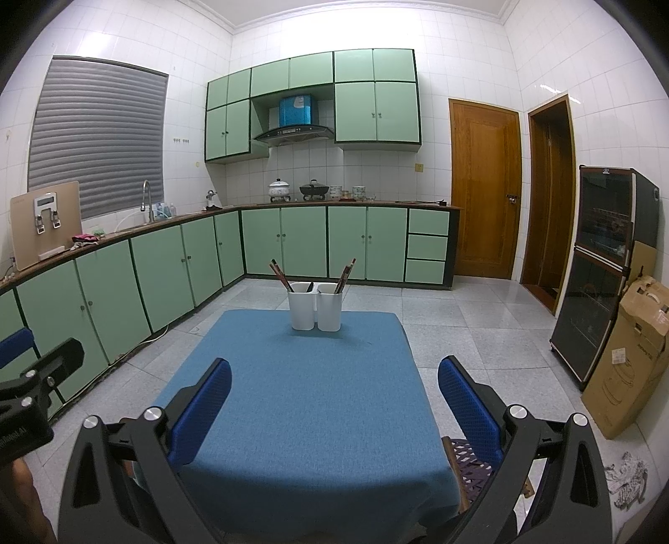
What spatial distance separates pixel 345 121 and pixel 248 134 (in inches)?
40.94

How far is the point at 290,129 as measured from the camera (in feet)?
7.085

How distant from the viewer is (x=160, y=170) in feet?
6.170

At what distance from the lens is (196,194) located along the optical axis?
246.2cm

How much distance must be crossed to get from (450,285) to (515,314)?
707 millimetres

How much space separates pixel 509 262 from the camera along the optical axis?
2.576 m

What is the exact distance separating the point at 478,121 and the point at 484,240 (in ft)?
4.555

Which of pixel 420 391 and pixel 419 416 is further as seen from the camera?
pixel 420 391

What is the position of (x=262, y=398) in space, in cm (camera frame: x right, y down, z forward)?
(-14.9, 23.4, 47.9)

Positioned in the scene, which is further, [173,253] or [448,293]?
[448,293]

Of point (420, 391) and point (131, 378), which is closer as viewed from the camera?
point (420, 391)

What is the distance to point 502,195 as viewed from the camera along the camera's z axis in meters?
2.333

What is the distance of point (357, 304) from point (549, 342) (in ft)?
5.232

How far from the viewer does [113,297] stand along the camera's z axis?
113.6 cm

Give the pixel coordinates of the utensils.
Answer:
[281,274]

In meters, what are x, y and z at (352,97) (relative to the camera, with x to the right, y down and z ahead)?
(0.170, -1.758, 1.938)

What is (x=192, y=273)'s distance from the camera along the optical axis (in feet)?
6.117

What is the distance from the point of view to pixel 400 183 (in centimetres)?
257.1
